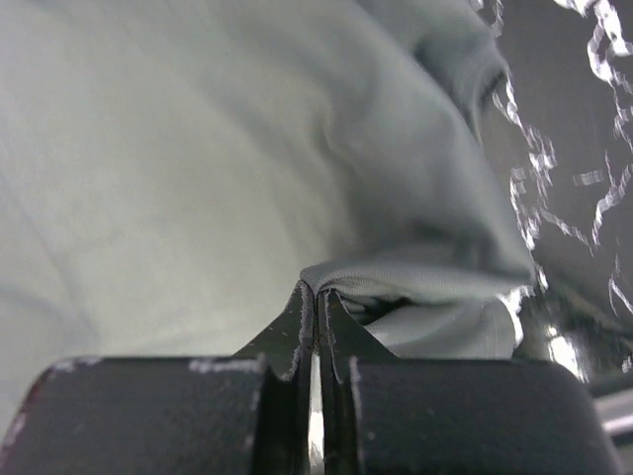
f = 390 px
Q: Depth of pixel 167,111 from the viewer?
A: 20.1 centimeters
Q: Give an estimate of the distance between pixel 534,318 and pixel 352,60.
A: 18.8 centimeters
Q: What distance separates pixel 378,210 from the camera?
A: 21.0 centimeters
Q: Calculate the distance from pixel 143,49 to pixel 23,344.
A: 20.3 centimeters
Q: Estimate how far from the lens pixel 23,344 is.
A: 24.9 centimeters
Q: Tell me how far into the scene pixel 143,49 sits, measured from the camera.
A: 19.1 centimeters
